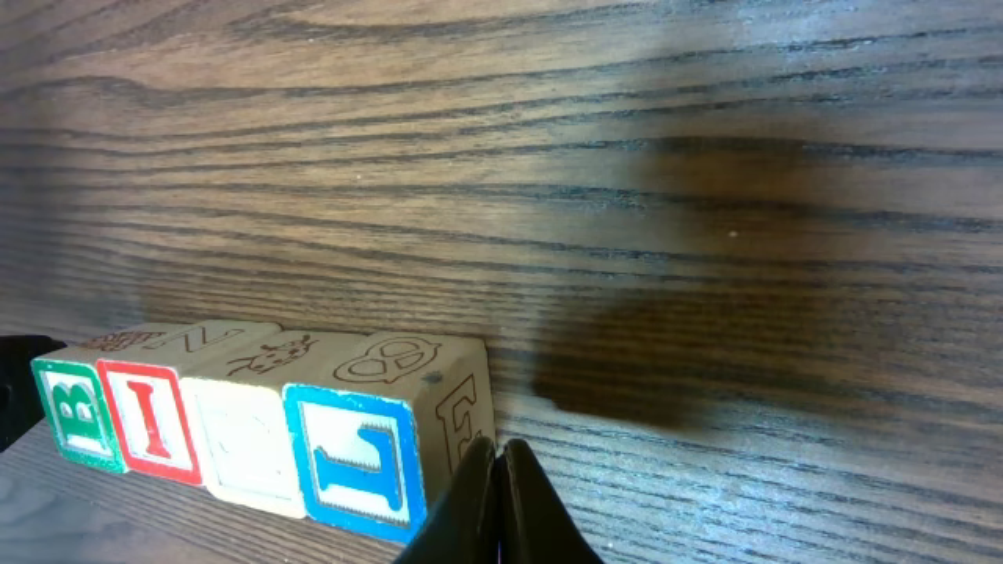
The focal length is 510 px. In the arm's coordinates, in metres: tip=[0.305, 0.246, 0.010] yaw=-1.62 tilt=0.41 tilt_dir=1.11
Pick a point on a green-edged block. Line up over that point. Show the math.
Green-edged block: at (71, 392)
Going straight down, the gripper lands at: (528, 417)
Error right in the image ≈ -0.110 m
Error up in the image ≈ -0.003 m
Image right, in the arm's axes = (cos(yaw), sin(yaw)) = (cos(-1.62), sin(-1.62)) = (-0.049, -0.999)
Image up, in the arm's axes = (-sin(yaw), cos(yaw)) = (0.999, -0.049)
Move = error right × image right + error up × image up = -0.110 × (-0.049, -0.999) + (-0.003) × (0.999, -0.049) = (0.002, 0.110) m
New position = tip + move = (0.305, 0.246) + (0.002, 0.110) = (0.307, 0.356) m
Length of the move = √(0.002² + 0.110²) = 0.110 m
Lined up already (within 0.02 m)? 0.110 ≥ 0.02, so no
